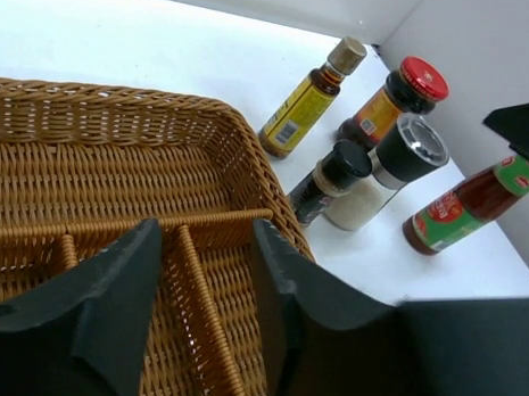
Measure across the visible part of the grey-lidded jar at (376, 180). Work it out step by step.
True size ≈ 13.9 cm
Endpoints: (330, 220), (434, 130)
Size in pixels = sqrt((434 - 330)^2 + (220 - 130)^2) = 138 px
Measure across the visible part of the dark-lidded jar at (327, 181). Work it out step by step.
True size ≈ 3.5 cm
Endpoints: (315, 166), (340, 196)
Size in pixels = sqrt((340 - 315)^2 + (196 - 166)^2) = 39 px
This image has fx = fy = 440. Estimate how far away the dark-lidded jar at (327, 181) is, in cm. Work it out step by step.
Distance = focal length * true size / size in pixels = 440 * 3.5 / 39 = 39.5 cm
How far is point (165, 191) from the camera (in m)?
0.399
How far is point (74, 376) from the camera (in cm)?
6.7
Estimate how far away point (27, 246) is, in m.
0.275
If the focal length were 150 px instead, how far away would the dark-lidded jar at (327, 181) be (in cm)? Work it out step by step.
Distance = focal length * true size / size in pixels = 150 * 3.5 / 39 = 13.5 cm
